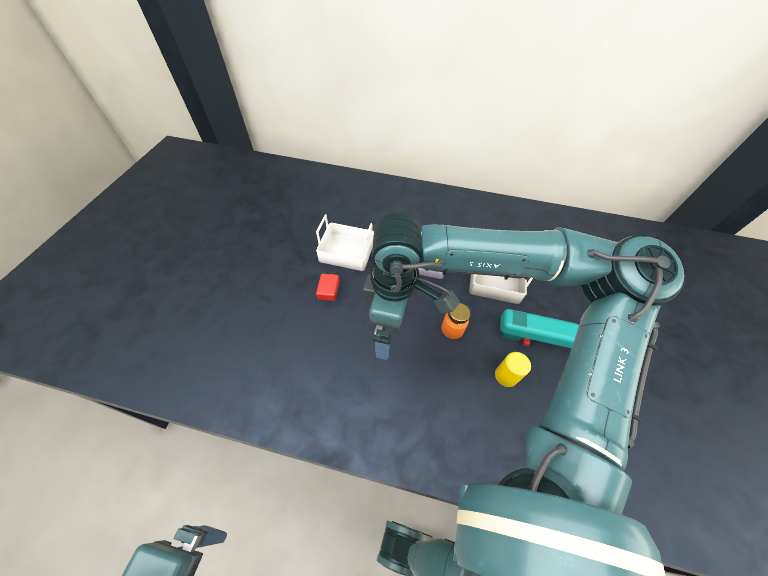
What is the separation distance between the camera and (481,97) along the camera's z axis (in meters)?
1.251

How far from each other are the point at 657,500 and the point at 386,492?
3.242 ft

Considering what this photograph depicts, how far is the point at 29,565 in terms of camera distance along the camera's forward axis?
1190mm

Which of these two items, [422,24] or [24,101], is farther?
[24,101]

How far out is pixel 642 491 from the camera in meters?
0.640

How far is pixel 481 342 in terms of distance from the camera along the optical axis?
0.815 meters

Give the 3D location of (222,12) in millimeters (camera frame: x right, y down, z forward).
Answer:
(-614, -1047, 1231)

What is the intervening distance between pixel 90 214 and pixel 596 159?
73.23 inches

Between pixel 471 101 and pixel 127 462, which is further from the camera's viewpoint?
pixel 127 462

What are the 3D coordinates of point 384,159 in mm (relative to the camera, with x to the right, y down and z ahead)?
(2, -623, 1571)

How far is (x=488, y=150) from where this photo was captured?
4.630ft

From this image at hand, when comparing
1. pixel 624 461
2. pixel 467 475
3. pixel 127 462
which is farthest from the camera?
pixel 127 462

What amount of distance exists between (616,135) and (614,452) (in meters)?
1.361

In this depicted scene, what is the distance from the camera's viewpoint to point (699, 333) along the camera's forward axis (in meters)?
0.846

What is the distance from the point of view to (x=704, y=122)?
1.143 meters

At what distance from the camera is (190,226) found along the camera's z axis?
3.337ft

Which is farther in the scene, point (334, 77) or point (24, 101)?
point (24, 101)

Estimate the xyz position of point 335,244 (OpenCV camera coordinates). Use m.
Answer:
(-0.147, -0.132, 0.982)

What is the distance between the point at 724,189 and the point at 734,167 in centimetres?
7.5

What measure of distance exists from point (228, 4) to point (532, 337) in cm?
156.1

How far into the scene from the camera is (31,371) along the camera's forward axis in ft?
2.443

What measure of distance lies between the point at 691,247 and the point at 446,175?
95.3cm

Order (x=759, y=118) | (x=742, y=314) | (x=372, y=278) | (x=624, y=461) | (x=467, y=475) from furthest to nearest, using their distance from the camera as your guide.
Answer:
(x=759, y=118) → (x=742, y=314) → (x=467, y=475) → (x=372, y=278) → (x=624, y=461)
